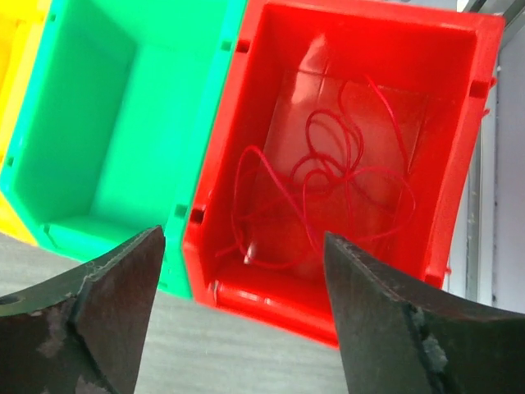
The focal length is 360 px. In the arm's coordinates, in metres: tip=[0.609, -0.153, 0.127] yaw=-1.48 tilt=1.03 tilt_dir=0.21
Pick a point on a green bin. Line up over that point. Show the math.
Green bin: pixel (104, 115)
Going straight down, the gripper lands at: (273, 242)
Gap right in the image ≈ -0.123 m
Gap up in the image ≈ 0.094 m
Image right, in the arm's axes = (cos(yaw), sin(yaw)) = (cos(-1.48), sin(-1.48)) = (0.091, -0.996)
Image up, in the arm's axes = (-sin(yaw), cos(yaw)) = (0.996, 0.091)
Move = gap right · image right + gap up · image up = -0.123 · (0.091, -0.996) + 0.094 · (0.996, 0.091) = (0.082, 0.131) m
Target = tip + move = (0.609, -0.153) + (0.082, 0.131) = (0.691, -0.022) m
Distance to move = √(0.082² + 0.131²) = 0.155 m
Lined up before moving (within 0.02 m)? 0.155 ≥ 0.02, so no
